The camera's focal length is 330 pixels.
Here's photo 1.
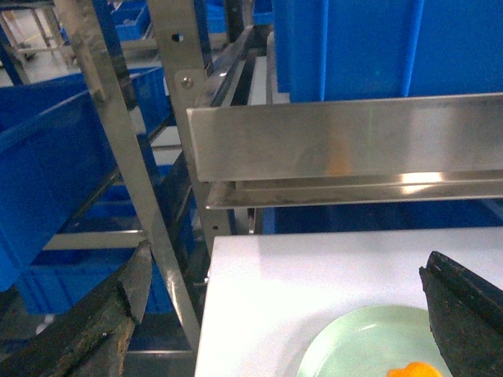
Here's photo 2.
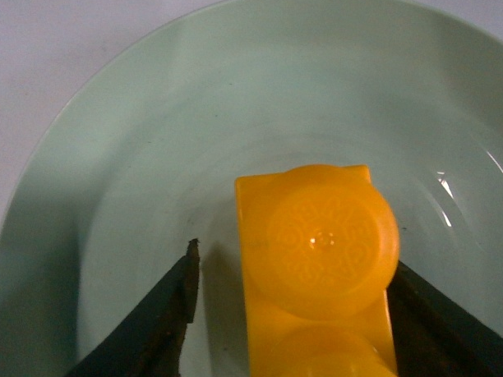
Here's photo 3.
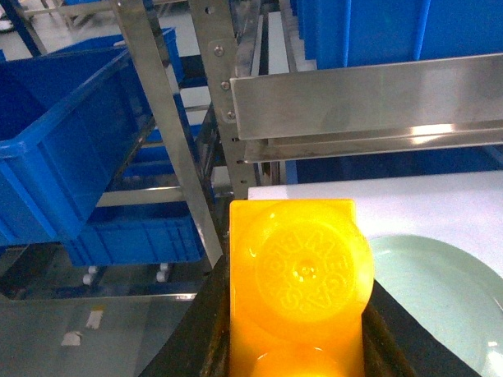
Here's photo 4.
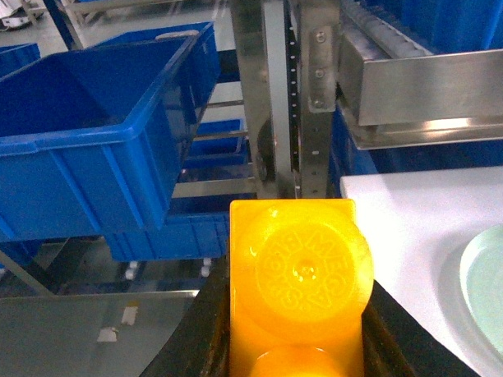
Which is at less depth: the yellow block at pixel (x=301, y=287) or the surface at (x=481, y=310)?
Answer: The yellow block at pixel (x=301, y=287).
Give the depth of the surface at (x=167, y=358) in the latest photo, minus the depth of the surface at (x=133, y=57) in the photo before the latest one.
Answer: -35.3 centimeters.
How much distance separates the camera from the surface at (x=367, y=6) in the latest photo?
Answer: ~62.0 centimeters.
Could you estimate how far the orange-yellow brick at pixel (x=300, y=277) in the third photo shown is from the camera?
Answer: ~7.1 centimeters.
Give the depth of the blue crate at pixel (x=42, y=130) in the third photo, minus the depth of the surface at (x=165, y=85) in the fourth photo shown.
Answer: -9.1 centimeters.
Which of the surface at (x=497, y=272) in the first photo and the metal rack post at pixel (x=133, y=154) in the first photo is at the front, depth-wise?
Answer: The surface at (x=497, y=272) in the first photo.
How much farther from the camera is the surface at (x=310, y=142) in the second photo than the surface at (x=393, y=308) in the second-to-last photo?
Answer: 4.3 centimeters.
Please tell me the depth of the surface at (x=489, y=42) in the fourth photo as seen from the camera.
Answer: ~30.4 centimeters.
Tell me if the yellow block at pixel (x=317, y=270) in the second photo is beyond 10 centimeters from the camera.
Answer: No.
